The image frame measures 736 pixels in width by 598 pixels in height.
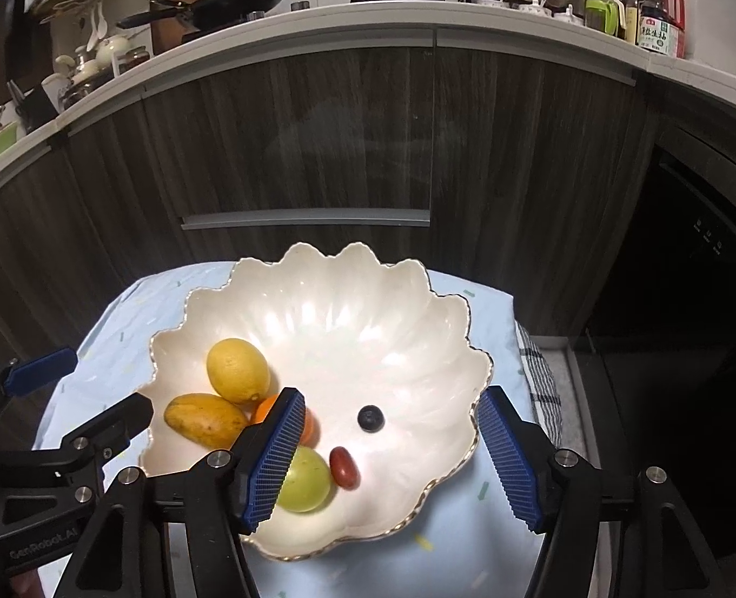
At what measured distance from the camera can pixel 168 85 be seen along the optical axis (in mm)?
470

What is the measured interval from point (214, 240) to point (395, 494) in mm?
712

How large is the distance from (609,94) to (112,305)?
33.74 inches

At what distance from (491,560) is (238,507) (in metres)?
0.201

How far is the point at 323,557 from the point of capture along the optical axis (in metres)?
0.184

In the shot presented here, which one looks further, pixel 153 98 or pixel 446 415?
pixel 153 98

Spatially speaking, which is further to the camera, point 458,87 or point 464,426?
point 458,87

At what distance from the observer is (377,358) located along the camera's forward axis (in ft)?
1.005

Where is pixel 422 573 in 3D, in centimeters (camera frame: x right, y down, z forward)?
(3.3, 18.7, 16.8)

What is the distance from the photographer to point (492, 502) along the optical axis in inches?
7.77

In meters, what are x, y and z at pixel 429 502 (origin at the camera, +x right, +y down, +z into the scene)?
(0.043, 0.148, 0.208)

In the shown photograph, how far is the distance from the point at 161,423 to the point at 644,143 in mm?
780

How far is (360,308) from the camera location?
329mm

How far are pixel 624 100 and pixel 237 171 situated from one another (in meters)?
0.742

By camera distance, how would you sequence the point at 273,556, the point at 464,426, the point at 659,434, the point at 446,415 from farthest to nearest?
the point at 659,434 > the point at 446,415 > the point at 464,426 > the point at 273,556

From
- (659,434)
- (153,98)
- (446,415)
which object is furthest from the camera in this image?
(153,98)

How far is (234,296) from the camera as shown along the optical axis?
1.064ft

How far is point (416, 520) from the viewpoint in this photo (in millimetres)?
199

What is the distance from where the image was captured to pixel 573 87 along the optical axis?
1.268ft

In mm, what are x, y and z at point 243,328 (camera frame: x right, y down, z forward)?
(-128, 30, 325)

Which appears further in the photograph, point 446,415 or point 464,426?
point 446,415

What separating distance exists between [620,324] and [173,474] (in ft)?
2.385

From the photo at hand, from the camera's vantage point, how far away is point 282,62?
444 mm
